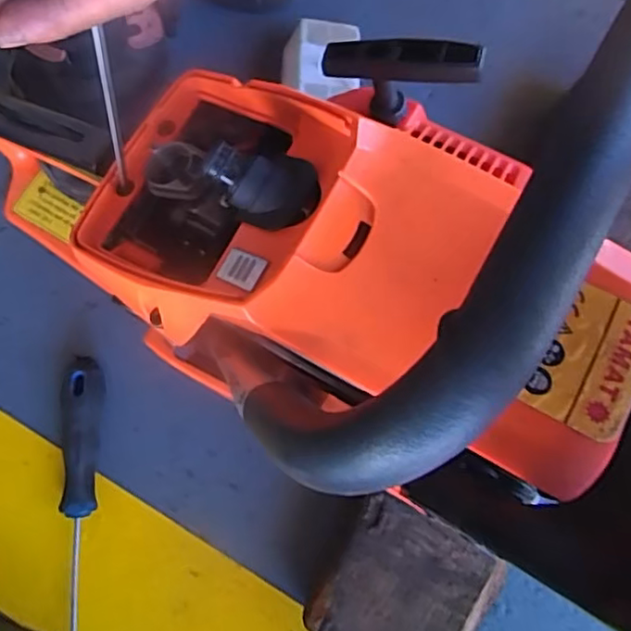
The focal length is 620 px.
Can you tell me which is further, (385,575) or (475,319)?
(385,575)

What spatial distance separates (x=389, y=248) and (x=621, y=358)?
87mm

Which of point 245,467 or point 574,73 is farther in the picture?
point 574,73

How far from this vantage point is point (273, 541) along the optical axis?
0.424 meters

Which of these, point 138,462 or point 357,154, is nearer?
point 357,154

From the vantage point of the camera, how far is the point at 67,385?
413 millimetres

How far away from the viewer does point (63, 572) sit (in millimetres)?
405

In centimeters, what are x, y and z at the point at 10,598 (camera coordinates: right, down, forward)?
(-19.4, 17.8, 39.9)

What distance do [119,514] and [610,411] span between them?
0.310 metres

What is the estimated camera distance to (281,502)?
423mm

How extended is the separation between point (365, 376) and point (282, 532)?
228 millimetres

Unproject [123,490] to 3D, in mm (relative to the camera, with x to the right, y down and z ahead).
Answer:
(-128, 115, 416)

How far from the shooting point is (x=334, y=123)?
0.827ft

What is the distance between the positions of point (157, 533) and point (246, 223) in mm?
255

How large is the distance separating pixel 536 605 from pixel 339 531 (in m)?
0.133

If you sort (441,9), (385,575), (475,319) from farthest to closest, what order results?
1. (441,9)
2. (385,575)
3. (475,319)

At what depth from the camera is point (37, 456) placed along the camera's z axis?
1.374 ft

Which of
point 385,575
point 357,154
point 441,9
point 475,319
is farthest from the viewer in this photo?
point 441,9

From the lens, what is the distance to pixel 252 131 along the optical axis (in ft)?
1.061

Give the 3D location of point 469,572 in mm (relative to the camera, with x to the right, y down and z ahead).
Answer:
(89, 149, 397)

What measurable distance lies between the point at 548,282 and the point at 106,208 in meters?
0.212

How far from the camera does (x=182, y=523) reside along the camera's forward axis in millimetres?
420

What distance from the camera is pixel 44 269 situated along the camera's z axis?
1.409ft
